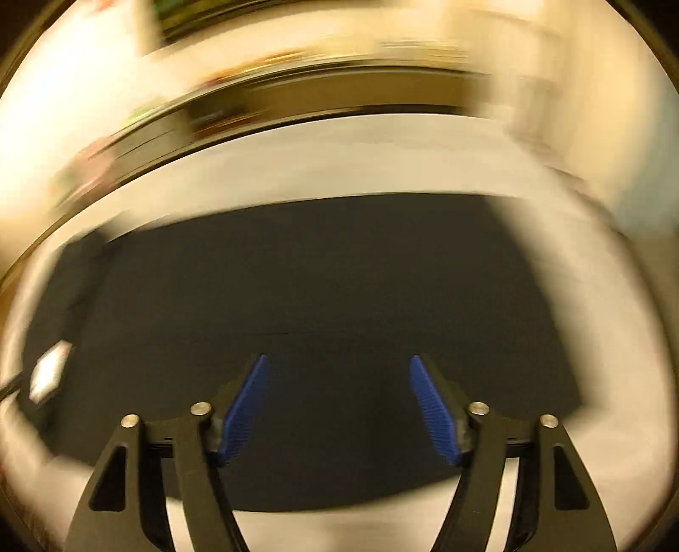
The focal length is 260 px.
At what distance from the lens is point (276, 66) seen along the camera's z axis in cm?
92.3
